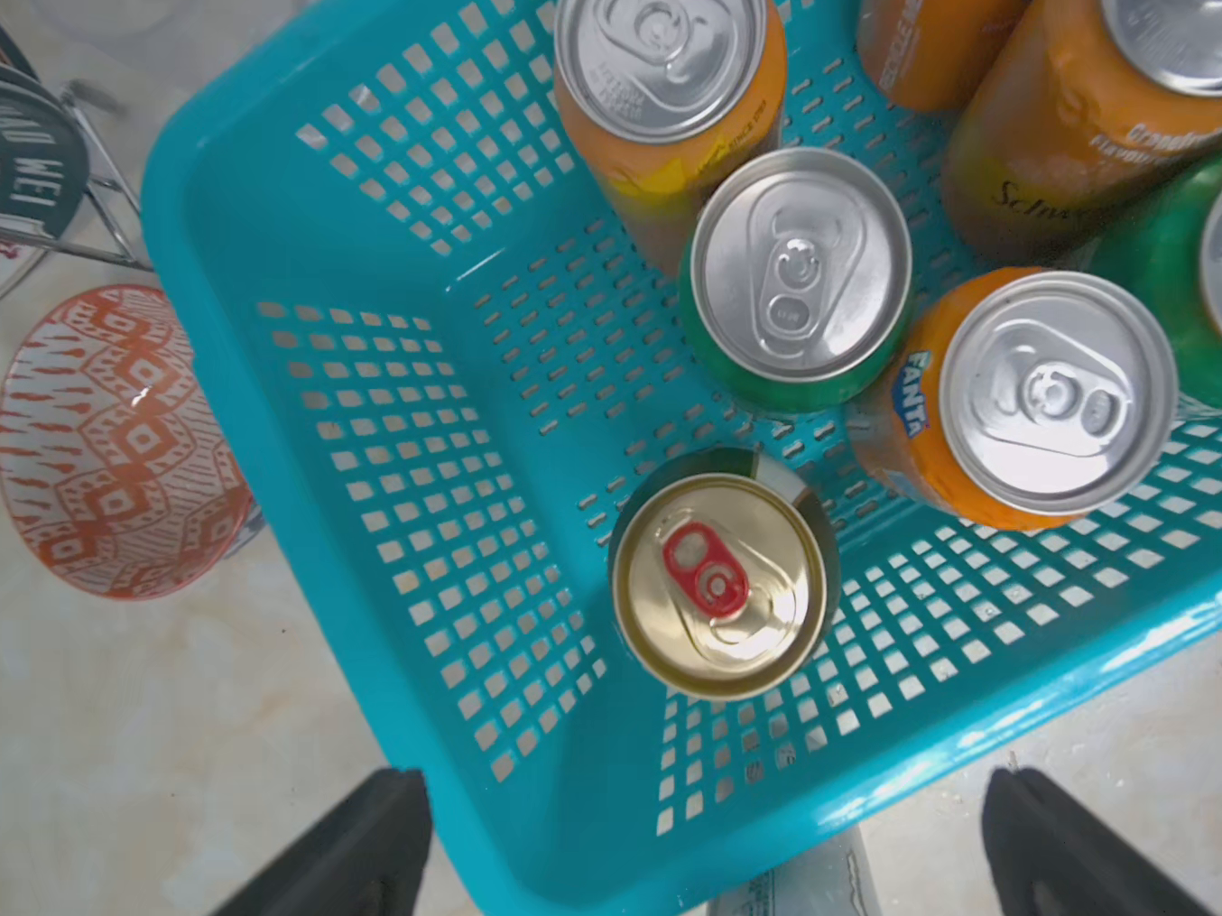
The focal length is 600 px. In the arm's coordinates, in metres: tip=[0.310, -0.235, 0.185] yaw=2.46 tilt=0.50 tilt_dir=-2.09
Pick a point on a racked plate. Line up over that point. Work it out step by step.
Racked plate: at (19, 179)
Where the gripper would land: (708, 659)
Error right in the image ≈ -0.265 m
Error up in the image ≈ 0.149 m
Image right, in the arm's axes = (cos(yaw), sin(yaw)) = (cos(2.46), sin(2.46)) = (-0.777, 0.630)
Image up, in the arm's axes = (-sin(yaw), cos(yaw)) = (-0.630, -0.777)
Move = error right · image right + error up · image up = -0.265 · (-0.777, 0.630) + 0.149 · (-0.630, -0.777) = (0.112, -0.283) m
Target = tip + move = (0.310, -0.235) + (0.112, -0.283) = (0.422, -0.518) m
Distance to move = √(0.112² + (-0.283)²) = 0.304 m
Lined up before moving (within 0.02 m)? 0.304 ≥ 0.02, so no
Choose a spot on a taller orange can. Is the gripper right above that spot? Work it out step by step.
Taller orange can: at (1114, 86)
Where the gripper would land: (708, 659)
Error right in the image ≈ 0.099 m
Error up in the image ≈ 0.132 m
Image right, in the arm's axes = (cos(yaw), sin(yaw)) = (cos(2.46), sin(2.46)) = (-0.777, 0.630)
Image up, in the arm's axes = (-sin(yaw), cos(yaw)) = (-0.630, -0.777)
Move = error right · image right + error up · image up = 0.099 · (-0.777, 0.630) + 0.132 · (-0.630, -0.777) = (-0.160, -0.040) m
Target = tip + move = (0.310, -0.235) + (-0.160, -0.040) = (0.150, -0.275) m
Distance to move = √((-0.160)² + (-0.040)²) = 0.165 m
Lined up (within 0.02 m)? 0.165 ≥ 0.02, so no
